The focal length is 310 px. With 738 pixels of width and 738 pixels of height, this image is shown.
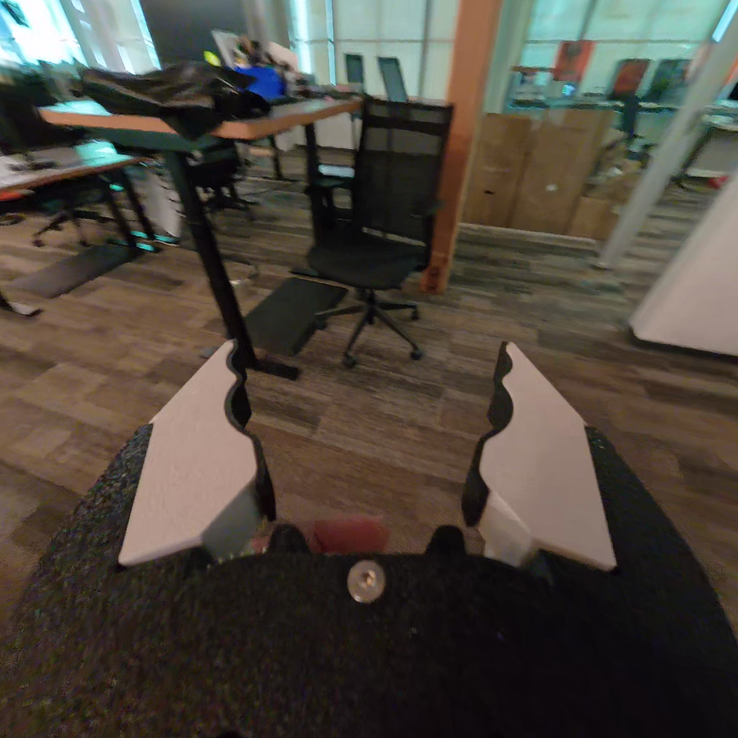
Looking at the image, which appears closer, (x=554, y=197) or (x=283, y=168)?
(x=554, y=197)

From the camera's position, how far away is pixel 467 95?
1514 millimetres

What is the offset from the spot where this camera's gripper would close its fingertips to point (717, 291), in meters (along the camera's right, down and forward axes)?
(1.731, -0.371, 1.387)

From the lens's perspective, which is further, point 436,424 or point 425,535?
point 436,424

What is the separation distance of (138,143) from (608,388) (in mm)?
2216

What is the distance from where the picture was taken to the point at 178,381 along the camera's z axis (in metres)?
1.60

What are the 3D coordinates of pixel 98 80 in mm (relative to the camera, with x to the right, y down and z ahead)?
(-706, -752, 807)

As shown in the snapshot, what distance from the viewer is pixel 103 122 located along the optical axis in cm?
91.8

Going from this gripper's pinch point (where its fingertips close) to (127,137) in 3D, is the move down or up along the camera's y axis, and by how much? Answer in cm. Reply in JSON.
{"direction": "up", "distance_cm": 69.7}

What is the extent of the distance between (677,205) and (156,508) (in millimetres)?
5899

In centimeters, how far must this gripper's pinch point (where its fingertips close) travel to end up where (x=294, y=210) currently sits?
392.5

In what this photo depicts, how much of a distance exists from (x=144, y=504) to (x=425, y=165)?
1689 mm

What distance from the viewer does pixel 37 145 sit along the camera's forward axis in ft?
7.73

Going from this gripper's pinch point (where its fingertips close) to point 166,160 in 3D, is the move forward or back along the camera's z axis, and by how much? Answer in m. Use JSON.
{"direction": "forward", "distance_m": 0.857}

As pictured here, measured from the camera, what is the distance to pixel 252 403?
150.6 centimetres

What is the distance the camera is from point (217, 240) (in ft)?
9.52

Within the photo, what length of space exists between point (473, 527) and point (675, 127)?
3126mm

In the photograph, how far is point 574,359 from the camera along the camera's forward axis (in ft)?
5.80

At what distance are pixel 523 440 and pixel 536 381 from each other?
0.03m

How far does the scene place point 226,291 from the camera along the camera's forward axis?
1.35 metres

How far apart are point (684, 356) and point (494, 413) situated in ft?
8.12

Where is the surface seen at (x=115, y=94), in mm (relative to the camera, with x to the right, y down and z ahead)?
(-675, -732, 825)

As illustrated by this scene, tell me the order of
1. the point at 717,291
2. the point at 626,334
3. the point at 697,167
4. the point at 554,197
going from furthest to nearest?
the point at 697,167, the point at 554,197, the point at 626,334, the point at 717,291

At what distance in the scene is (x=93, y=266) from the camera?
2.45 metres

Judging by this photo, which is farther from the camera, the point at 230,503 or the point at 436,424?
the point at 436,424

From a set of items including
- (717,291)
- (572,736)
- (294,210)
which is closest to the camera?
(572,736)

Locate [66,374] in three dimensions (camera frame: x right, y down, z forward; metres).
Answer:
(-1.585, 0.029, 1.621)
